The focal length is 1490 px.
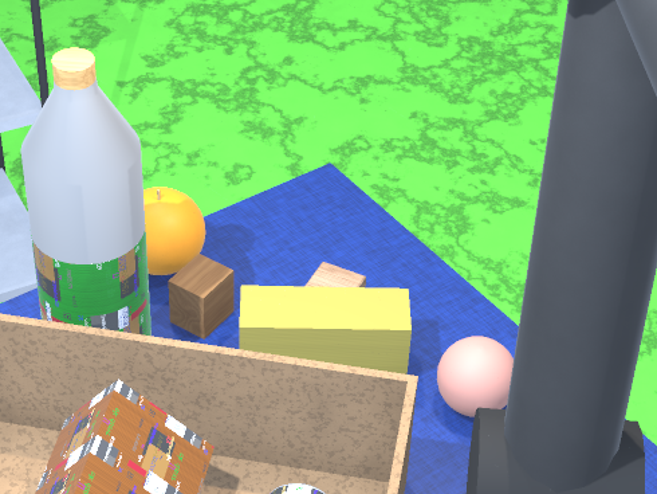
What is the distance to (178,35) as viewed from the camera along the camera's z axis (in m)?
2.805

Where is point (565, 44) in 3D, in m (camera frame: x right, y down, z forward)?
(0.133, -0.113, 0.834)

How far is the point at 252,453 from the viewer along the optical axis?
3.890ft

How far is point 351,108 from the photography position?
8.708ft

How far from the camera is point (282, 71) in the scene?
2.730 m

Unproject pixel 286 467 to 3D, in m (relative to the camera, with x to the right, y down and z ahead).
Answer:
(-0.034, 0.176, 1.188)

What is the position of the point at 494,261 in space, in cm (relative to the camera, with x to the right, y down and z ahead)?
(26.3, 2.2, 236.1)

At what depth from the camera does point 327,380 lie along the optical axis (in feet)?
3.664

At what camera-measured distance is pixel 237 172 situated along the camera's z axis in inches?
98.58

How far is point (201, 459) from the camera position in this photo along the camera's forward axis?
3.661ft

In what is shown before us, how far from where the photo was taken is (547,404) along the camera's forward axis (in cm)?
94.3

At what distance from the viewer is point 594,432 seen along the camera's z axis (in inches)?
37.44
